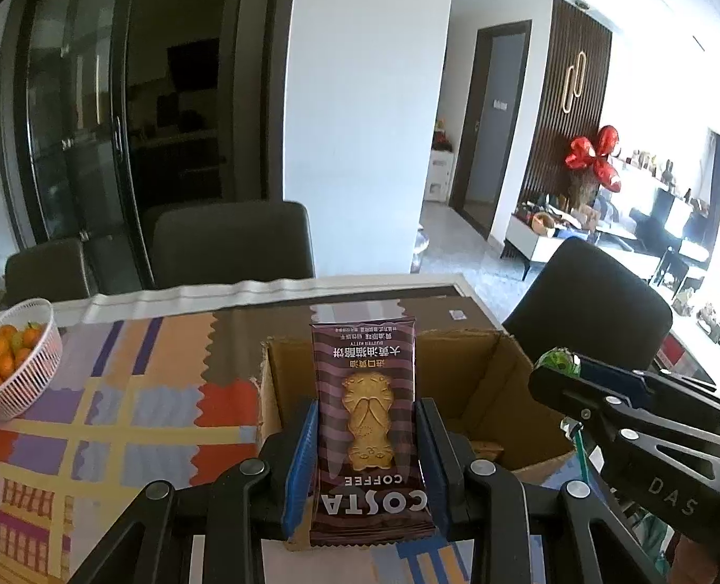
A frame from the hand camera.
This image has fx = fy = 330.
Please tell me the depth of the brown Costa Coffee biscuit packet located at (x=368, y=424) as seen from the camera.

It's about 108 millimeters away.

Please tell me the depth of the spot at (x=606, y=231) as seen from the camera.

It's about 2350 millimeters away.

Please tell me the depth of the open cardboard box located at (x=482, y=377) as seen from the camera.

It's about 329 millimeters away.

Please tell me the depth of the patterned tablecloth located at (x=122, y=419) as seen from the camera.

It's about 320 millimeters away.

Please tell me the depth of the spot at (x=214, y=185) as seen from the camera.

It's about 2851 millimeters away.

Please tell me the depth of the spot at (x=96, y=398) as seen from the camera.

It's about 335 millimeters away.

